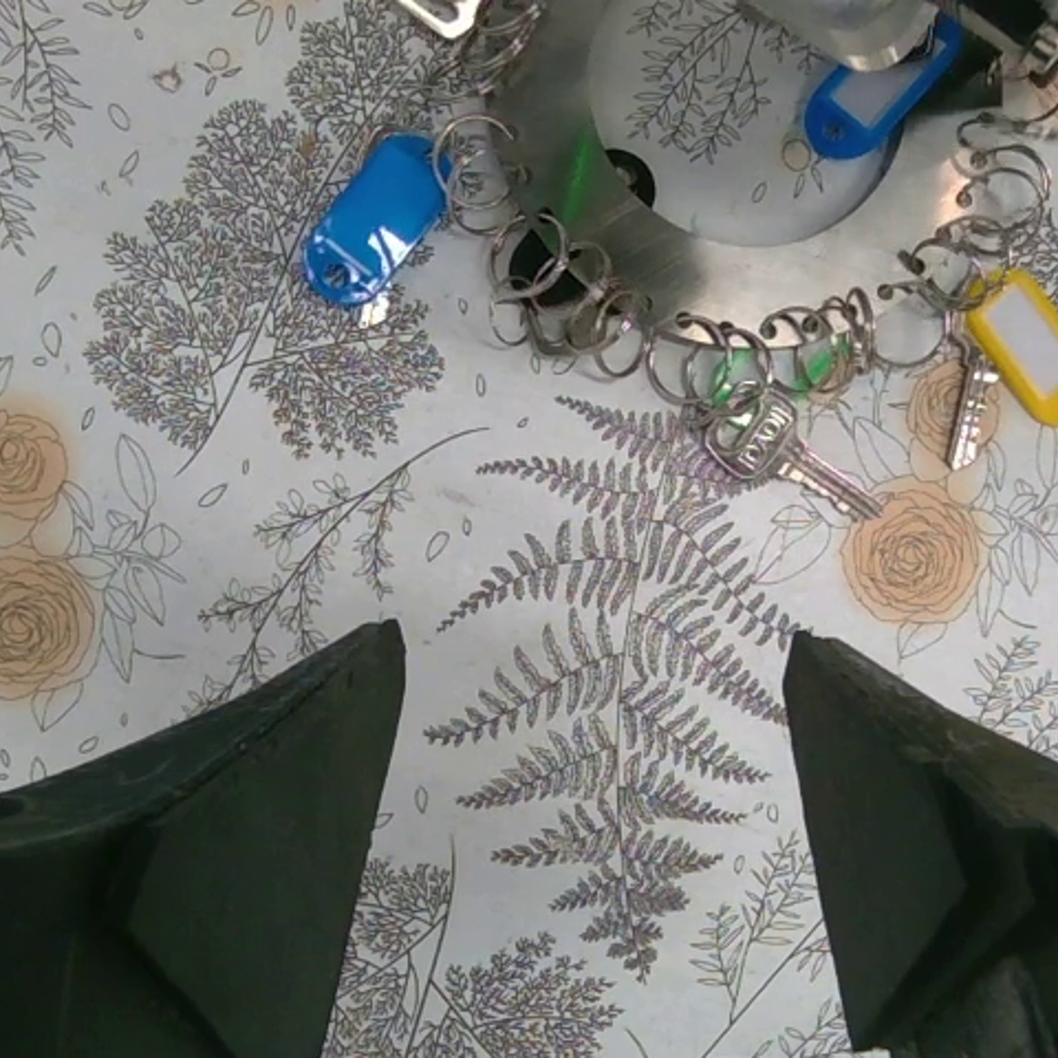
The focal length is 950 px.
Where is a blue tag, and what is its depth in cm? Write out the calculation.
Position in the image: (380, 219)
Endpoints: (322, 293), (433, 148)
Apparent size = √((433 - 322)² + (293 - 148)²) = 183 px
True size ≈ 4.7 cm
Distance from the camera = focal length × true size / apparent size = 950 × 4.7 / 183 = 24.4 cm
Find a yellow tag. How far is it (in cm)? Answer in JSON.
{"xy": [1021, 331], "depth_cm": 25.8}
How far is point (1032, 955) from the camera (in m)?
0.067
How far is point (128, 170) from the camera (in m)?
0.243
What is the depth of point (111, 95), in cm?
24.2
